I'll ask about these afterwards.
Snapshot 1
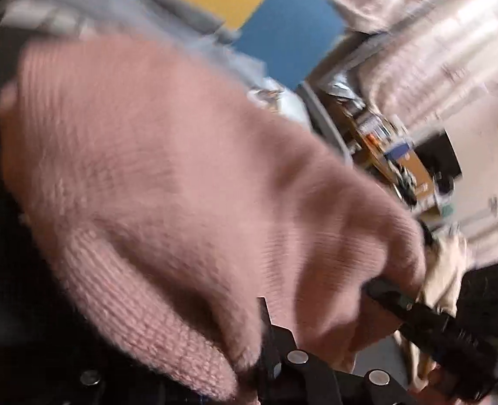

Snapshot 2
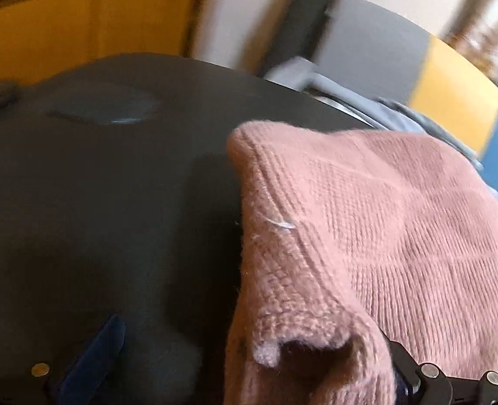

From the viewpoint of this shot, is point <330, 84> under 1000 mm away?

Yep.

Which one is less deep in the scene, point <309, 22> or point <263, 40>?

Point <309, 22>.

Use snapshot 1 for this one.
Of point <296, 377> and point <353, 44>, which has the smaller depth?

Point <296, 377>.

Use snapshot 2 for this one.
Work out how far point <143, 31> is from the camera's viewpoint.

Approx. 680 mm.

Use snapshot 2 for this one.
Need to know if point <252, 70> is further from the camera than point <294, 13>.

Yep.

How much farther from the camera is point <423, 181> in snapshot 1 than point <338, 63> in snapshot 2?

1127 mm.

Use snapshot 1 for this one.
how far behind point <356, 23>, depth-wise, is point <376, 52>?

Approx. 162 mm.

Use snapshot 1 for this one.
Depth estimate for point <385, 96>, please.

Approx. 1379 mm.

